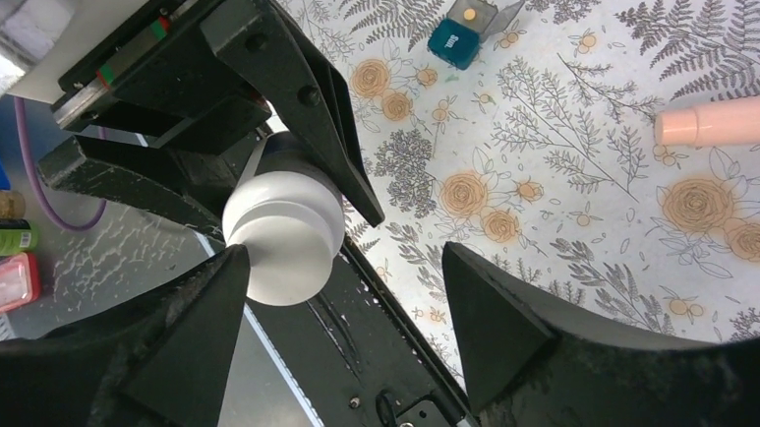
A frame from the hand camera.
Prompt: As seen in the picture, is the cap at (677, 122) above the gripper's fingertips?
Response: Yes.

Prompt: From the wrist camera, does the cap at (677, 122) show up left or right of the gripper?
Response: Pretty sure it's right.

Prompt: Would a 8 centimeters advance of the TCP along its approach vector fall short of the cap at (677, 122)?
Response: yes

